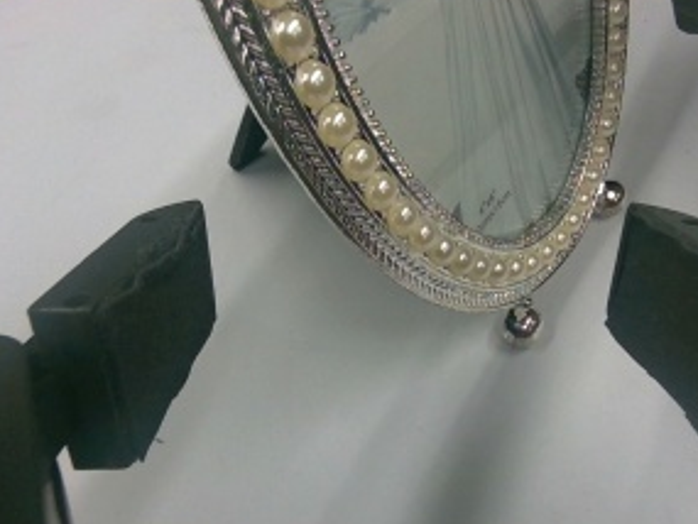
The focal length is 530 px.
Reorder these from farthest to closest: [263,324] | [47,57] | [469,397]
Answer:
[47,57] > [263,324] > [469,397]

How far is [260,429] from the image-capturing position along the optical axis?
0.15 meters

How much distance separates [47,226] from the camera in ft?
0.67

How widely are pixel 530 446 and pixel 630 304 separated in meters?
0.06

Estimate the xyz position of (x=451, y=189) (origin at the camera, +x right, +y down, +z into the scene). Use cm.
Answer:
(2.3, -1.6, 11.8)

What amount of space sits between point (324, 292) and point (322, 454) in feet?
0.17

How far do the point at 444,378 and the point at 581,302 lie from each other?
0.05 m

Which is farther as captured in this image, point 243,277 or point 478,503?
point 243,277

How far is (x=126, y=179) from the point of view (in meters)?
0.21

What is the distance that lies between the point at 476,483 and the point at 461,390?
0.081ft

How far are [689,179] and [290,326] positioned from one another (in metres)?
0.14

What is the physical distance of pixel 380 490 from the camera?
136 millimetres

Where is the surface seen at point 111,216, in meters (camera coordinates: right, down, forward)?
(-0.088, -0.017, 0.202)

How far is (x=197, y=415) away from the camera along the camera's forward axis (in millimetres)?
154

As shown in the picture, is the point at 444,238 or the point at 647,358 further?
the point at 444,238

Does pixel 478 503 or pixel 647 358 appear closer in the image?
pixel 647 358

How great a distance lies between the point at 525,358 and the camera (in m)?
0.15

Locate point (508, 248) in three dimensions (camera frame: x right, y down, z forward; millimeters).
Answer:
(41, -3, 134)

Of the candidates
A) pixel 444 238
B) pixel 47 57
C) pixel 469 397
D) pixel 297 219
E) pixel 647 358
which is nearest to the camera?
pixel 647 358

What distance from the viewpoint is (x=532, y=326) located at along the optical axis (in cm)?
14.6

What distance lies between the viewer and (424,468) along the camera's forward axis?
0.451 ft

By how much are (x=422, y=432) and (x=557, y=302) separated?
5.7 centimetres

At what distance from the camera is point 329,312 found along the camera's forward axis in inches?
6.59
